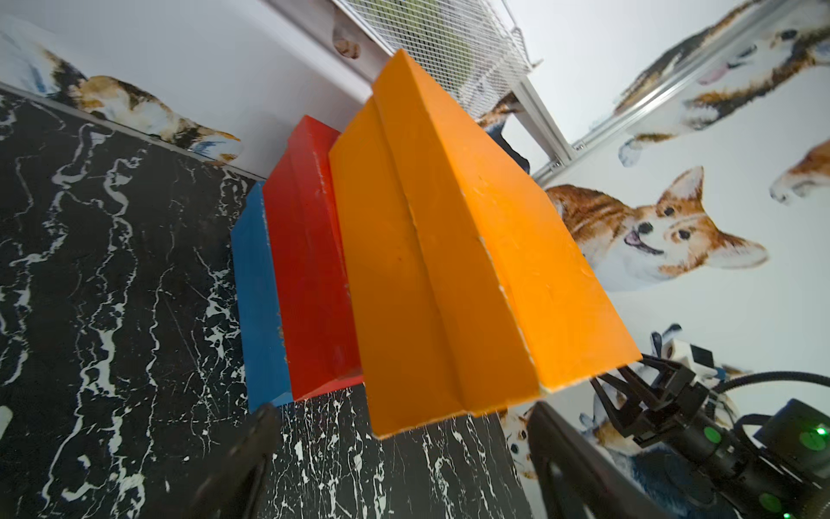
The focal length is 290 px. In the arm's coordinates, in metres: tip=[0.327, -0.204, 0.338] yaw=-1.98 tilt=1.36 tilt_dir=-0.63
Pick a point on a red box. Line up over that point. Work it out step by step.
Red box: pixel (298, 191)
Going straight down, the gripper lands at: (150, 514)
Offset right in the picture ≈ -0.033 m (measured parallel to the ground, though from here the point appears right of the landing spot)
Offset up in the picture ≈ 0.228 m
Picture right, in the arm's axes = (cos(yaw), sin(yaw)) = (cos(-1.98), sin(-1.98)) = (-0.398, -0.917)
Picture up, in the arm's axes = (-sin(yaw), cos(yaw)) = (0.917, -0.398)
Move = offset right · picture right + offset up · picture up = -0.033 · (-0.398, -0.917) + 0.228 · (0.917, -0.398) = (0.222, -0.060) m
Target = tip + move = (0.327, -0.204) + (0.222, -0.060) = (0.549, -0.264) m
Length of the move = √(0.222² + (-0.060)²) = 0.230 m
Lined up before the move (within 0.02 m)? 0.230 ≥ 0.02, so no
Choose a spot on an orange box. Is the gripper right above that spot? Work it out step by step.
Orange box: pixel (488, 321)
Going straight down, the gripper lands at: (150, 514)
Offset right in the picture ≈ 0.041 m
Offset up in the picture ≈ 0.046 m
Picture right, in the arm's axes = (cos(yaw), sin(yaw)) = (cos(-1.98), sin(-1.98)) = (-0.398, -0.917)
Picture up, in the arm's axes = (-sin(yaw), cos(yaw)) = (0.917, -0.398)
Move = offset right · picture right + offset up · picture up = 0.041 · (-0.398, -0.917) + 0.046 · (0.917, -0.398) = (0.026, -0.056) m
Target = tip + move = (0.327, -0.204) + (0.026, -0.056) = (0.353, -0.260) m
Length of the move = √(0.026² + (-0.056)²) = 0.062 m
Lined up (within 0.02 m)? 0.062 ≥ 0.02, so no
